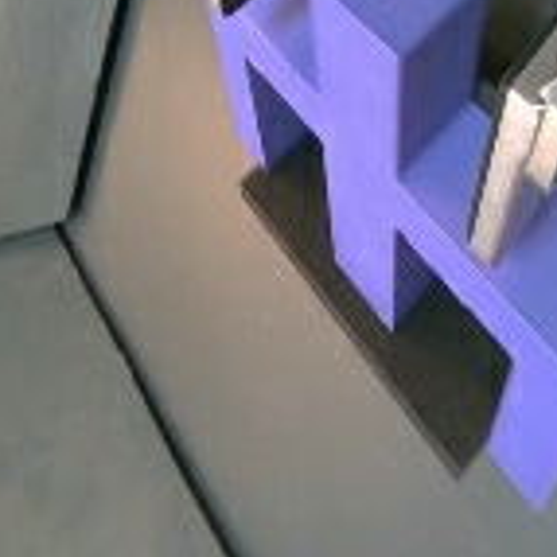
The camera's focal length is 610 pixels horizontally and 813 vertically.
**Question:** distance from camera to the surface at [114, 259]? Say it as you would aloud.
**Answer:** thirty-nine centimetres

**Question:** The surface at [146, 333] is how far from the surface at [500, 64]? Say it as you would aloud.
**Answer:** twenty-five centimetres

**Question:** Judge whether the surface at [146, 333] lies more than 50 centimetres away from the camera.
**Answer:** no

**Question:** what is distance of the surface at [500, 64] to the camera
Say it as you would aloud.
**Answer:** nineteen centimetres

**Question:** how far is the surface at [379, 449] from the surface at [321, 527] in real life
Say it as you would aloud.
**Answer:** five centimetres

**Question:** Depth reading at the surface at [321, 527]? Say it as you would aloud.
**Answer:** twenty-nine centimetres

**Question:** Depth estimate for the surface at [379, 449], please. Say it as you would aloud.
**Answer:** twenty-six centimetres

